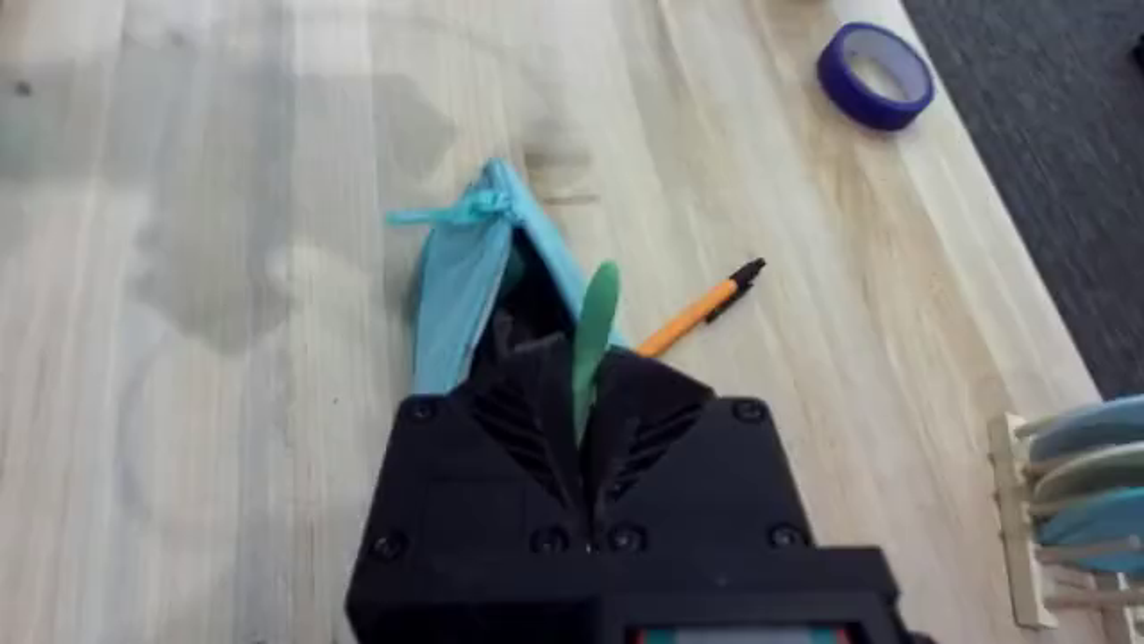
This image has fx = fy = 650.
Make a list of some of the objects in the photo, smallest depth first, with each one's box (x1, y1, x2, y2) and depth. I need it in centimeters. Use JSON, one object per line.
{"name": "blue zipper pouch", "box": [388, 159, 586, 394], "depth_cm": 27.0}
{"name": "blue plate", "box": [1039, 488, 1144, 572], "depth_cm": 33.9}
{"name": "beige plate", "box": [1033, 442, 1144, 503], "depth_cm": 34.5}
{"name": "blue plate", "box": [1030, 395, 1144, 462], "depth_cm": 36.2}
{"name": "wooden dish rack", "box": [988, 413, 1144, 644], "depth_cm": 37.5}
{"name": "orange pen", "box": [636, 258, 765, 358], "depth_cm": 40.0}
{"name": "purple tape roll", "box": [817, 23, 935, 131], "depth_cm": 52.1}

